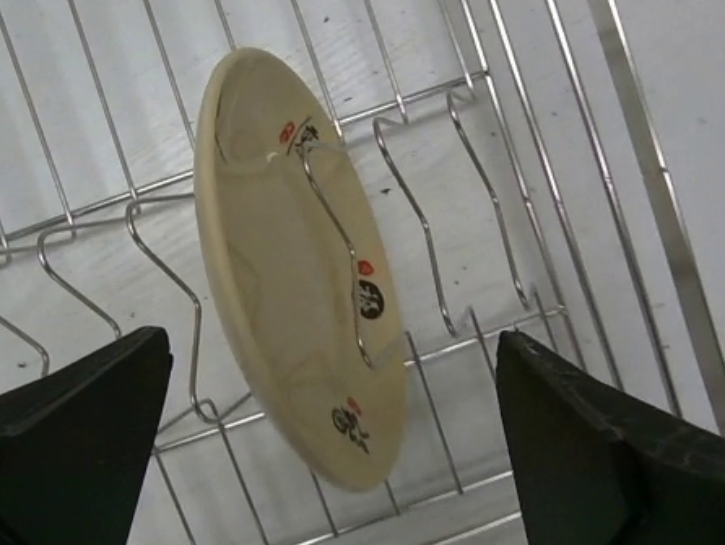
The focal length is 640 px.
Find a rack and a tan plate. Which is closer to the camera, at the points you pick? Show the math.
Rack: pixel (449, 145), depth ~ 30.0 cm
Tan plate: pixel (311, 389), depth ~ 18.6 cm
Compare the depths: 18.6 < 30.0
Answer: tan plate
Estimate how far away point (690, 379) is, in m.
0.31
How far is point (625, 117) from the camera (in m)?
0.30
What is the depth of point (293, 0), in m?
0.29
